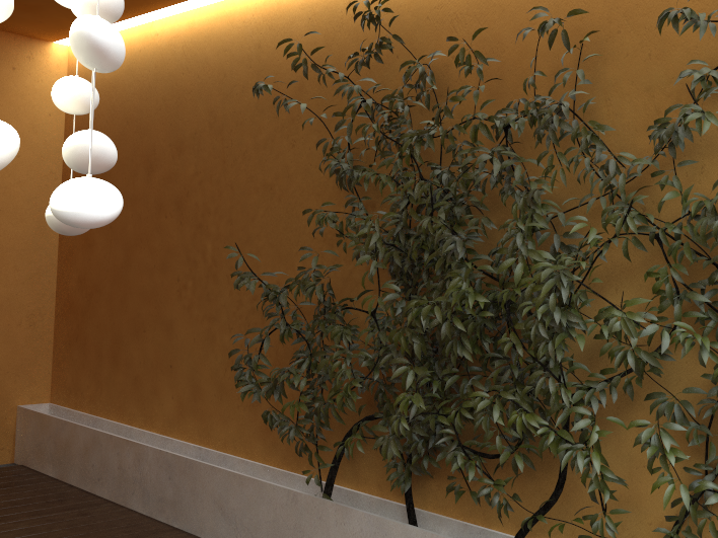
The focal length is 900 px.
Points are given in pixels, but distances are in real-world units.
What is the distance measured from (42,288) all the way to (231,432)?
2184 mm

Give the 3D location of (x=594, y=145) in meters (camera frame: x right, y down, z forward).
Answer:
(0.84, -0.44, 3.24)

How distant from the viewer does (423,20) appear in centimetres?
415

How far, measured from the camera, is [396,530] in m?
3.85

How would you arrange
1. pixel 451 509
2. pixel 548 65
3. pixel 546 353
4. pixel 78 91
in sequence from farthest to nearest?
pixel 451 509
pixel 548 65
pixel 546 353
pixel 78 91

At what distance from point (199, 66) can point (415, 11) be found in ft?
5.46

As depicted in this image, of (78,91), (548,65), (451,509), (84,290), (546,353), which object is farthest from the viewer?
(84,290)

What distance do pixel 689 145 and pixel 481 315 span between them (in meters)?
0.96

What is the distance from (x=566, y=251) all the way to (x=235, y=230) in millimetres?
2181

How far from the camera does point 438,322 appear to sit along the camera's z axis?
3.41 metres

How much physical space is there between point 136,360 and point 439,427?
8.47 feet

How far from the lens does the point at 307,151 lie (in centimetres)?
465

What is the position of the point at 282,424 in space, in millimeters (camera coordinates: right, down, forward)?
(-349, 704, 4101)

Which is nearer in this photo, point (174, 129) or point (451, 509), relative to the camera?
point (451, 509)

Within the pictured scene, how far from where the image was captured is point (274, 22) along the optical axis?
15.9ft

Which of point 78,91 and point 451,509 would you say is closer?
point 78,91

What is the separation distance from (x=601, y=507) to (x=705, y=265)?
3.10 ft

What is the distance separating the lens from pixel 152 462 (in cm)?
508

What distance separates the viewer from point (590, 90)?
356cm

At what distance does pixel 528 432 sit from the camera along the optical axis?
358 cm

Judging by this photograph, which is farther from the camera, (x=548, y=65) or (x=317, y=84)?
(x=317, y=84)

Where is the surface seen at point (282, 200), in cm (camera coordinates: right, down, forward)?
(-41, -37, 477)

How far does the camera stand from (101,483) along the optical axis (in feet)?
17.8
